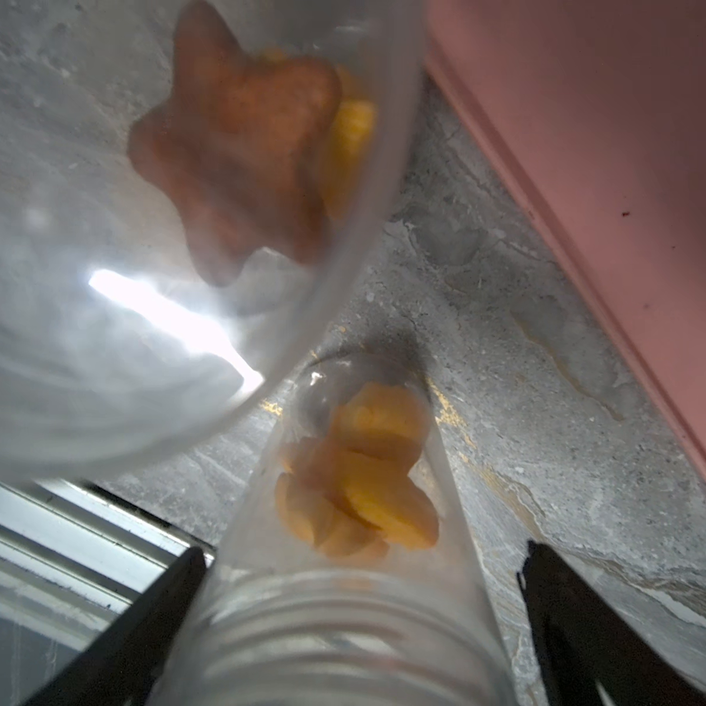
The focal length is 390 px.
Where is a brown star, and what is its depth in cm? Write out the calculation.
Pixel: (237, 153)
Endpoints: (195, 266), (284, 60)
Span in pixels = sqrt((284 - 195)^2 + (266 - 60)^2) = 224 px
Actual span: about 4.3 cm
Depth = focal length * actual span / span in pixels = 390 * 4.3 / 224 = 7.5 cm
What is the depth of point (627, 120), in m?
0.13
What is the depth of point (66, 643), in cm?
20.4
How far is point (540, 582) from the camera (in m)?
0.09
